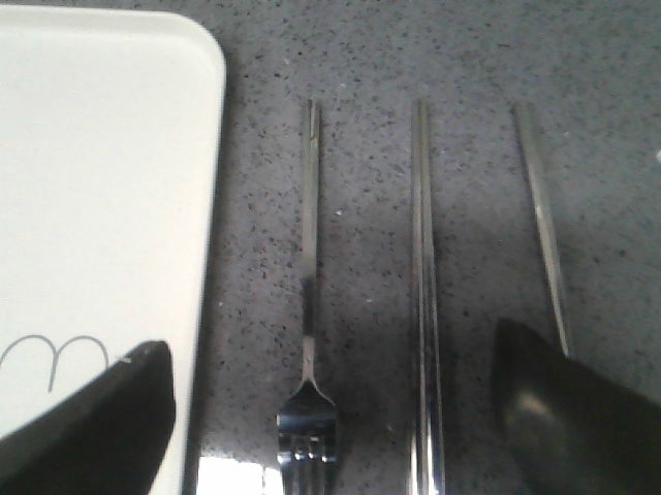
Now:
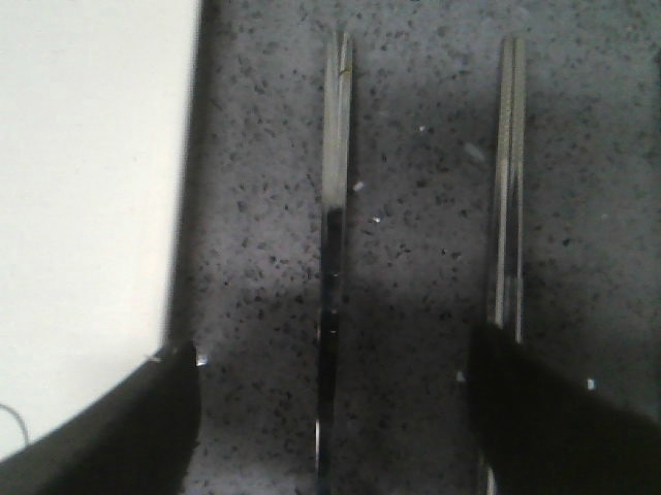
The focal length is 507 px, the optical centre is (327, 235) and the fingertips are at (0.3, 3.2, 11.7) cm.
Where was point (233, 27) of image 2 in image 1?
[245, 112]
